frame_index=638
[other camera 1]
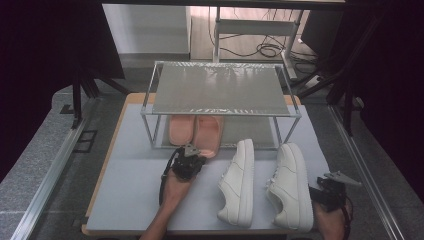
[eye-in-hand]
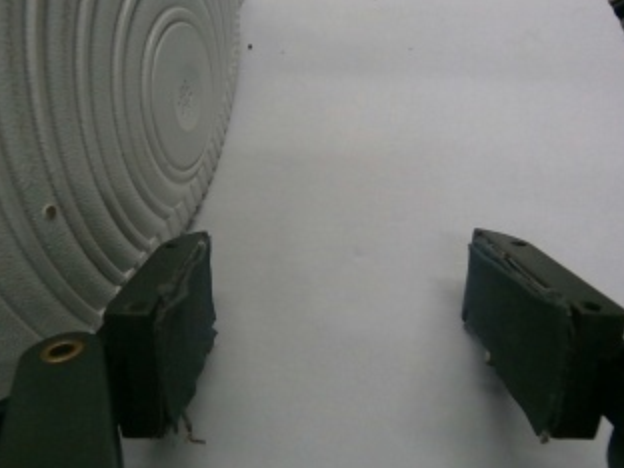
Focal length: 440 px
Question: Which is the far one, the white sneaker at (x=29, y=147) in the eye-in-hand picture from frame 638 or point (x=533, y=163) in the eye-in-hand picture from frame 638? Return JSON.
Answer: {"answer": "point (x=533, y=163) in the eye-in-hand picture from frame 638"}

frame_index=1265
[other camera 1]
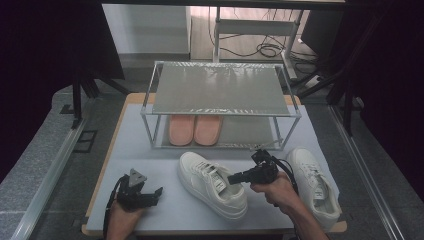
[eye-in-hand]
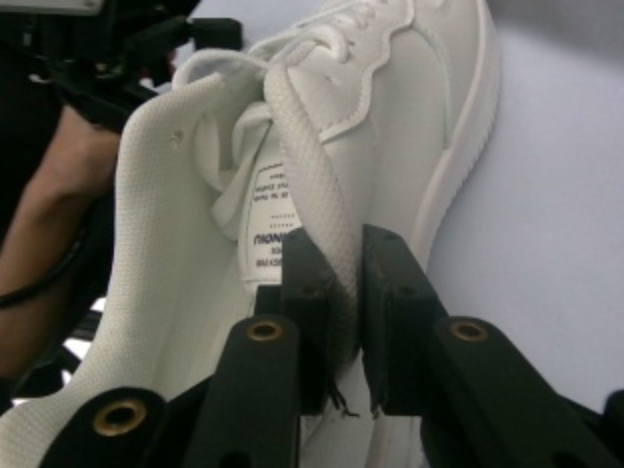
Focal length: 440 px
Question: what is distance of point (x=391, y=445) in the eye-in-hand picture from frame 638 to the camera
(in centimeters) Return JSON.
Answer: {"answer_cm": 9.3}

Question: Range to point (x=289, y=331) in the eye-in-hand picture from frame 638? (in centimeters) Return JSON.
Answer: {"answer_cm": 10.8}

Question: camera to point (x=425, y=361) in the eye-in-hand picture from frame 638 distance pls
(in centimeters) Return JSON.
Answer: {"answer_cm": 10.2}

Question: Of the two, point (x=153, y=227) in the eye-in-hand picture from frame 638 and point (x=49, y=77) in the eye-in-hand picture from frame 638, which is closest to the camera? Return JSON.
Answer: {"answer": "point (x=49, y=77) in the eye-in-hand picture from frame 638"}

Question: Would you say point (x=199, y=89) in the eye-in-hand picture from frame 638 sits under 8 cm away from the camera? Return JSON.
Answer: {"answer": false}

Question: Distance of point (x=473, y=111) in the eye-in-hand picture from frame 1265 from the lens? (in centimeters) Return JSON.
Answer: {"answer_cm": 18.4}

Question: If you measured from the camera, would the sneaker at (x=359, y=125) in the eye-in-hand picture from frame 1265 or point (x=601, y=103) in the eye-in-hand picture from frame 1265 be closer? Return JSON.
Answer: {"answer": "sneaker at (x=359, y=125) in the eye-in-hand picture from frame 1265"}

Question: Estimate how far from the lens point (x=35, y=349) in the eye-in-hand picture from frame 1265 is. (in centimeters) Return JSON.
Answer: {"answer_cm": 43.1}

